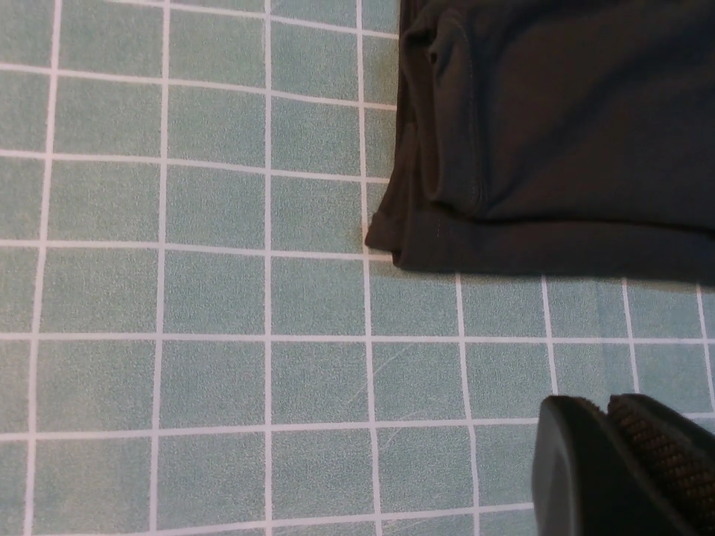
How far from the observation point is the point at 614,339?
35.5 cm

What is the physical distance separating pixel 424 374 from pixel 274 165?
0.122 metres

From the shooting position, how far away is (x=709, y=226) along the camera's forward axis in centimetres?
35.1

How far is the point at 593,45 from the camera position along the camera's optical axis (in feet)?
1.139

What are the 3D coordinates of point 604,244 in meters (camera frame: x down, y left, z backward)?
(-0.012, -0.122, -0.337)

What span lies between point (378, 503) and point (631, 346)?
0.521 feet

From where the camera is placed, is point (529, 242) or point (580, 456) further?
point (529, 242)

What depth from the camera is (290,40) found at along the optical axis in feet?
1.100

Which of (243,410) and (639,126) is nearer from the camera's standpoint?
(243,410)

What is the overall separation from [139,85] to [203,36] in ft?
0.133

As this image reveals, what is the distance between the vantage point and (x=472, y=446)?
32.0 cm

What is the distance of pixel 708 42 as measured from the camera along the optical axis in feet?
1.197

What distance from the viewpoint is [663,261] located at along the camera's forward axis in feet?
1.152

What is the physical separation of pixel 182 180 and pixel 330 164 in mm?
71

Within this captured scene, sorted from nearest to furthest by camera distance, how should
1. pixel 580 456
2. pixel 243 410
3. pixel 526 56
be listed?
pixel 580 456 → pixel 243 410 → pixel 526 56

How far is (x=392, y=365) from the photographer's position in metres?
0.316

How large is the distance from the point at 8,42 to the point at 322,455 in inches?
8.98

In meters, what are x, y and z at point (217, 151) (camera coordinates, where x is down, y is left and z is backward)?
(-0.054, 0.065, -0.312)

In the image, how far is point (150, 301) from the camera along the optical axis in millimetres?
289

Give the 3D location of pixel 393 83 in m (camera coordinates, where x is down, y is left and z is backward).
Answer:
(-0.095, -0.019, -0.348)

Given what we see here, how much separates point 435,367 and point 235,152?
0.456 ft

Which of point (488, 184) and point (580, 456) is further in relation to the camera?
point (488, 184)

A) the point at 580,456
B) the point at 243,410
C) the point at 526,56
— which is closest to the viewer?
the point at 580,456
